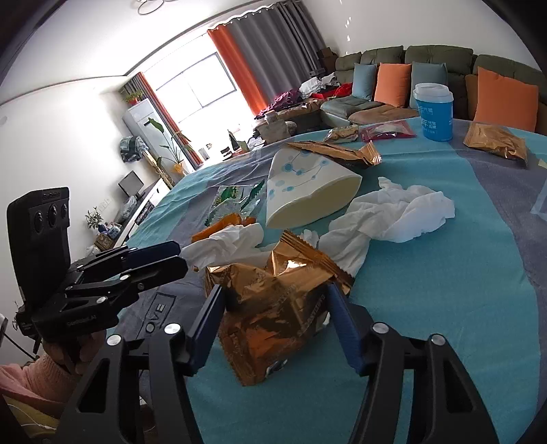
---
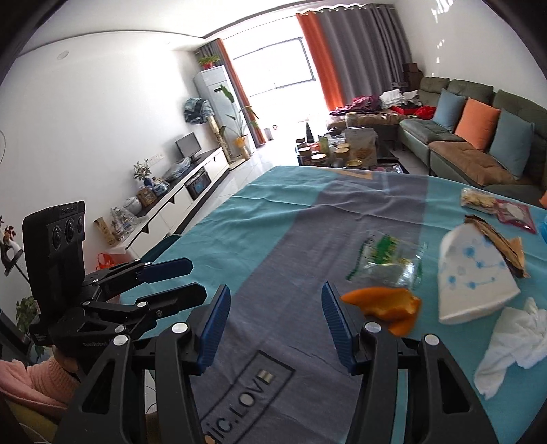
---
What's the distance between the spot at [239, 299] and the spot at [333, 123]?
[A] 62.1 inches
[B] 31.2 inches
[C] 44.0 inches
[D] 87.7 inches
[D]

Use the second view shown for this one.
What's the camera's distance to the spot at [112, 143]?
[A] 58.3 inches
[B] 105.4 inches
[A]

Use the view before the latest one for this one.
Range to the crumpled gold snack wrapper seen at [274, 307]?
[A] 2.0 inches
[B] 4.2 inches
[B]

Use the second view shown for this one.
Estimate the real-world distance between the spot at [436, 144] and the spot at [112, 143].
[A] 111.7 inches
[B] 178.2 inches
[A]

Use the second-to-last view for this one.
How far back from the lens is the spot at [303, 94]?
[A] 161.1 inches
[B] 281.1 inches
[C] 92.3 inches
[C]

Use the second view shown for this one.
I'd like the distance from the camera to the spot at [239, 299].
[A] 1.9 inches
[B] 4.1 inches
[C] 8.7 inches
[C]

